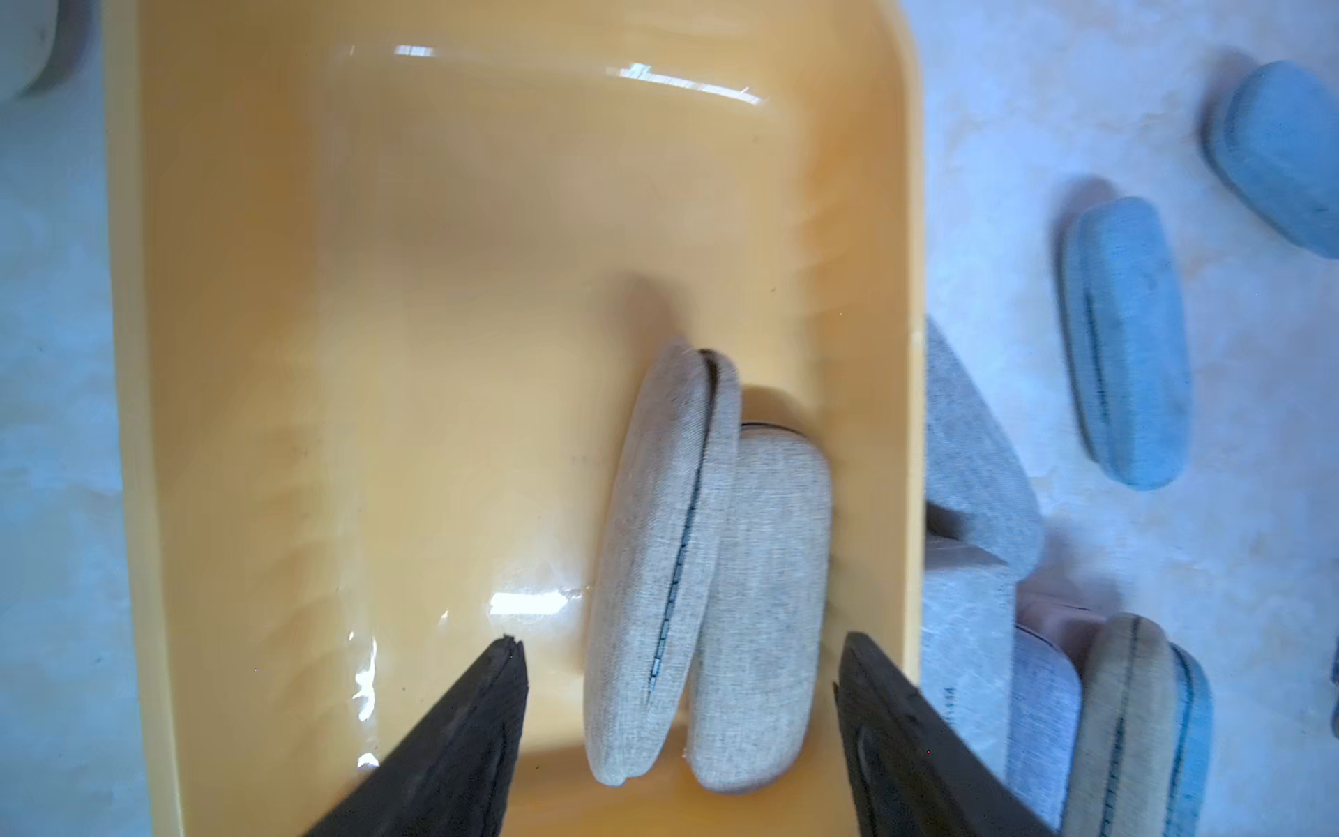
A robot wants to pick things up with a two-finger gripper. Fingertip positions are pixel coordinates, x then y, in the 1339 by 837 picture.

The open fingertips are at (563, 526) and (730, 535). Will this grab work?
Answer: Yes

